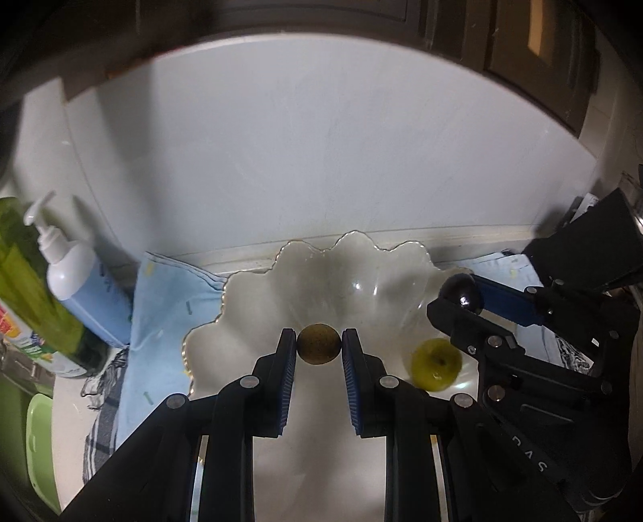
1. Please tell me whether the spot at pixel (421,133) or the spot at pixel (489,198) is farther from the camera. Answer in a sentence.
From the camera's viewpoint, the farther of the spot at pixel (421,133) and the spot at pixel (489,198) is the spot at pixel (489,198).
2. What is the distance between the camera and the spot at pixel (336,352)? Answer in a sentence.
The spot at pixel (336,352) has a depth from the camera of 119 mm.
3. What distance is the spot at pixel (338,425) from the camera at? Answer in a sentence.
Looking through the camera, the spot at pixel (338,425) is about 179 mm away.
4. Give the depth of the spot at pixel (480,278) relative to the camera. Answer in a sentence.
The photo places the spot at pixel (480,278) at a depth of 126 mm.
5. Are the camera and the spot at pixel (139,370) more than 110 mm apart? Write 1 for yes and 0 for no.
1
